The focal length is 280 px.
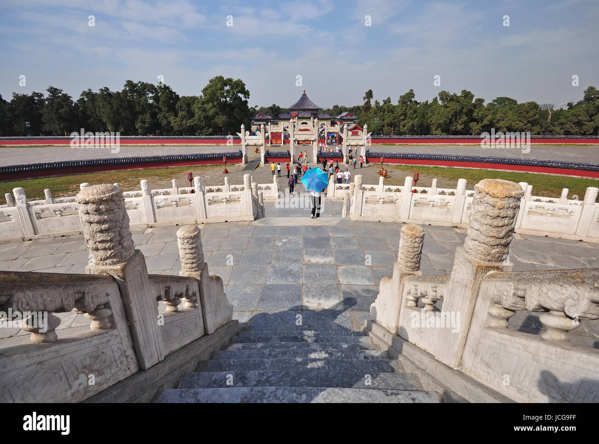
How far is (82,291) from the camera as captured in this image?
5.98 feet

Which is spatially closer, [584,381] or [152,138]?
[584,381]

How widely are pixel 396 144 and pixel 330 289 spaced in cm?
3578

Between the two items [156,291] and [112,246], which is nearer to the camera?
[112,246]

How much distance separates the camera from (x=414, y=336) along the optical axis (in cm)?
310

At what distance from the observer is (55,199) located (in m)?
9.53

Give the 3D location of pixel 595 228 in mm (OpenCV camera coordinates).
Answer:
(7778, 182, 7434)

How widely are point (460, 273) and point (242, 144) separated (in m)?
25.1

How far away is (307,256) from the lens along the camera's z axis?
685 centimetres

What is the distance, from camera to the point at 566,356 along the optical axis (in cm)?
168

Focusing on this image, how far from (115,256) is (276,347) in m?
2.42

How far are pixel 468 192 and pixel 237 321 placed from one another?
8.06m

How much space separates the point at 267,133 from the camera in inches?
1535

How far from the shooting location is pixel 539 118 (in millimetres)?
41750

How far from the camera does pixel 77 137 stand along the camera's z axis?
1585 inches

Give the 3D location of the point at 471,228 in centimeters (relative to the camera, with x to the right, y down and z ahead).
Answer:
(129, 5, 212)

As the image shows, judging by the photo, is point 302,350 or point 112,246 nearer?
point 112,246

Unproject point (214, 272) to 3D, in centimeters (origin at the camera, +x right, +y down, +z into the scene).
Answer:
(-190, 112, 629)

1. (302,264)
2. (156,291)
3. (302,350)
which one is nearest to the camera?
(156,291)

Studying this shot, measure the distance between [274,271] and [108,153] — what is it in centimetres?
3373

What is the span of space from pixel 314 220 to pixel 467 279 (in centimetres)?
693

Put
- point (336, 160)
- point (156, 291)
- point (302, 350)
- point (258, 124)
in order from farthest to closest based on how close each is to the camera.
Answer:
point (258, 124) → point (336, 160) → point (302, 350) → point (156, 291)

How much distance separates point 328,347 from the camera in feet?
12.1
